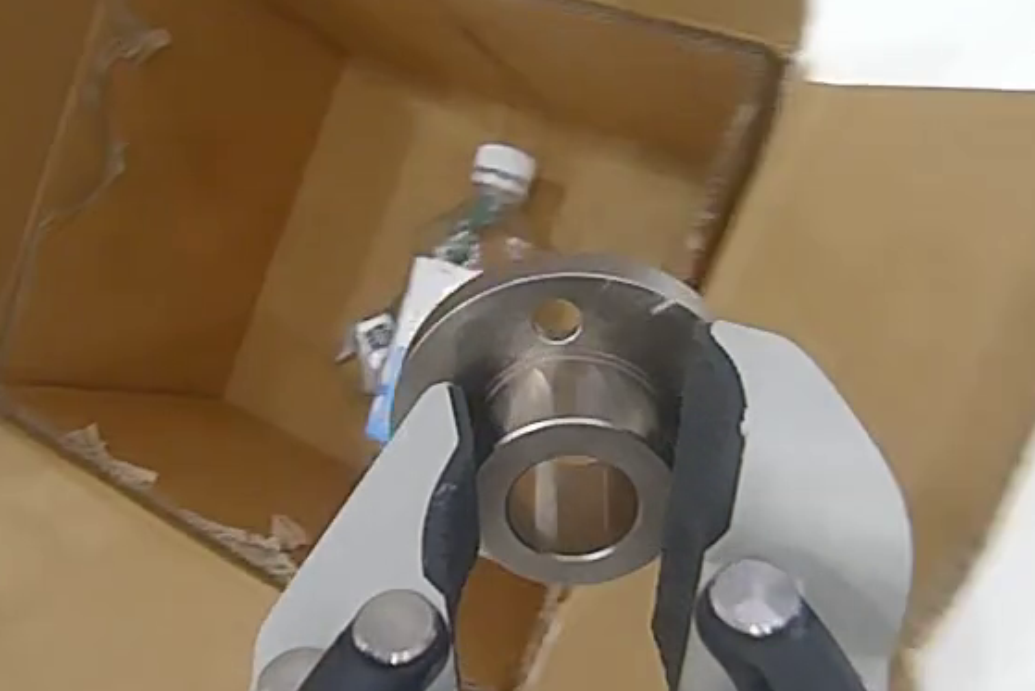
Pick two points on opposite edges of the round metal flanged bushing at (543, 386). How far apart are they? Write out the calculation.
Physical size: about 4.7 cm
Endpoints: (509, 567), (568, 258)
Size in pixels = sqrt((568 - 509)^2 + (567 - 258)^2) = 315 px
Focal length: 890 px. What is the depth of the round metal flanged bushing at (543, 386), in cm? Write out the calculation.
Depth = focal length * physical size / size in pixels = 890 * 4.7 / 315 = 13.3 cm
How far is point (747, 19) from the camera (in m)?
0.254
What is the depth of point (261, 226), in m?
0.510
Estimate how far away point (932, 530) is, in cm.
21.6
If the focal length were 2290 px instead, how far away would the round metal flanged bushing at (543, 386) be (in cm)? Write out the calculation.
Depth = focal length * physical size / size in pixels = 2290 * 4.7 / 315 = 34.2 cm
